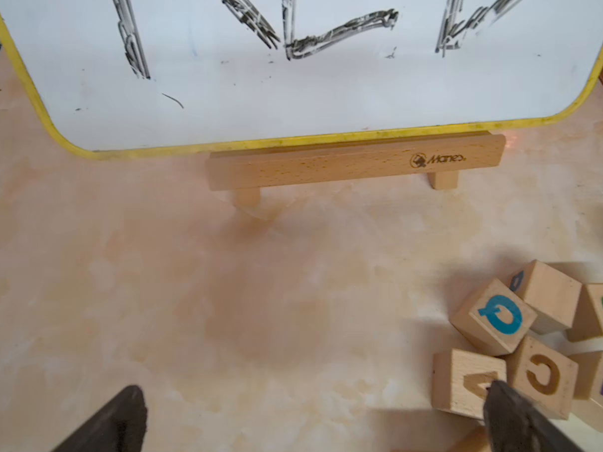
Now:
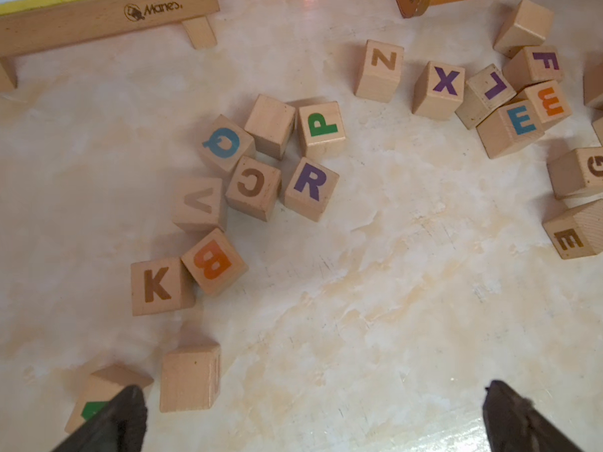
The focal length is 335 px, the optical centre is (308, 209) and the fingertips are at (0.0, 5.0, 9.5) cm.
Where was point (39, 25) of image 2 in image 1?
[330, 162]
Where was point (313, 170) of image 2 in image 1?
out of view
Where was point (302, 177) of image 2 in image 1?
out of view
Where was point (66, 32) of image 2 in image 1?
[349, 171]
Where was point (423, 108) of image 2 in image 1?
out of view
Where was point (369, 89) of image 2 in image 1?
out of view
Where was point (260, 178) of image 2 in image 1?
[555, 370]
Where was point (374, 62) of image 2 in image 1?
out of view
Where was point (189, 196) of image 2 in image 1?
[467, 378]
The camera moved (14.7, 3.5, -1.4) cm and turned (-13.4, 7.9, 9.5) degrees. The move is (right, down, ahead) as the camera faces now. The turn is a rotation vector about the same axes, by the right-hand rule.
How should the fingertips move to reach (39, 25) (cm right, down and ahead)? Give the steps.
In image 1: (330, 162)
Lens distortion: small
Without the rotation = (330, 162) rotated by (13.4, -7.9, -9.5) degrees = (268, 79)
Shift in x = 268 - 39 = 229 px
Pixels from centre = 268 - 308 = -40 px
Depth = (focal length * move right - pixels from centre * move ahead) / shift = (335 * 14.7 - (-40) * (-1.4)) / 229 = (4924.5 - 56) / 229 = 4868.5 / 229 = 21.3 cm
Right of the camera ~ -17.2 cm
Down from the camera ~ -11.0 cm
Offset = (right, down, depth) - fingertips = (-17.2, -11.0, 21.3) - (0.0, 5.0, 9.5) = (-17.2, -16.0, 11.8) cm
Between the fingers? no
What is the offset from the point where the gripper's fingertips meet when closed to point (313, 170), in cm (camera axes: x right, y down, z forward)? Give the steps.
In image 1: out of view, so can't triangulate
Depth ~ 22.9 cm
Right of the camera ~ 0.3 cm
Down from the camera ~ -2.5 cm
Offset = (right, down, depth) - fingertips = (0.3, -2.5, 22.9) - (0.0, 5.0, 9.5) = (0.3, -7.5, 13.4) cm
Between the fingers? no
